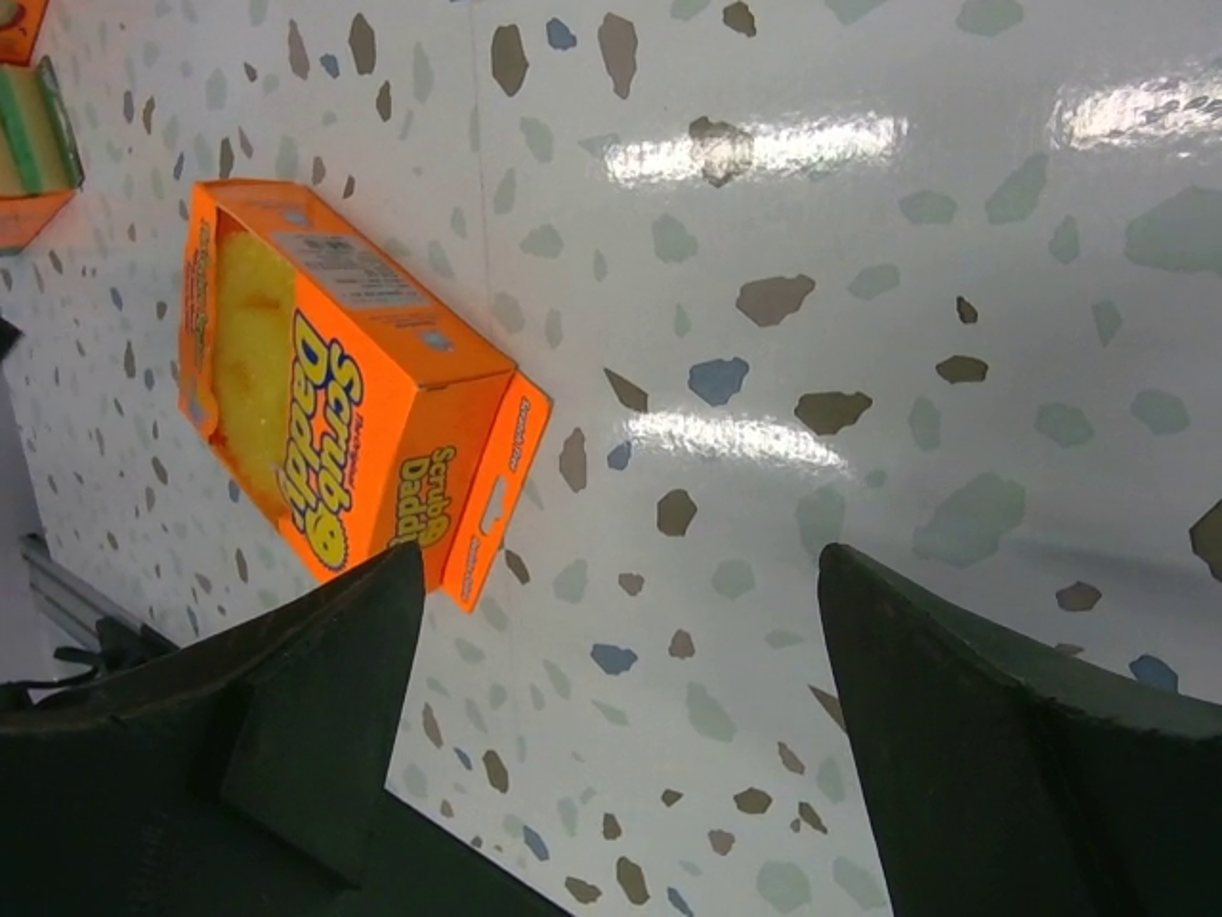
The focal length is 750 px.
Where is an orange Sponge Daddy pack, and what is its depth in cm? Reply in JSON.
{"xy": [358, 409], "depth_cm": 23.2}
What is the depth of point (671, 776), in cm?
24.4
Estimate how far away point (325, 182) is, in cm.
28.3
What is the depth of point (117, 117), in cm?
37.7
